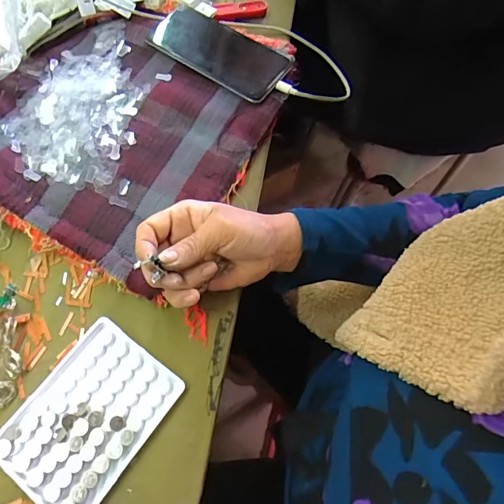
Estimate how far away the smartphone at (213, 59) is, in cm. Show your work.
Opposite edges: (158, 23), (278, 83)
Real span across the line of sight ~ 15.3 cm
Apparent span = sqrt((278 - 158)**2 + (83 - 23)**2) = 134 px
Focal length ~ 420 px
Distance = focal length * real span / apparent span = 420 * 15.3 / 134 = 48.0 cm
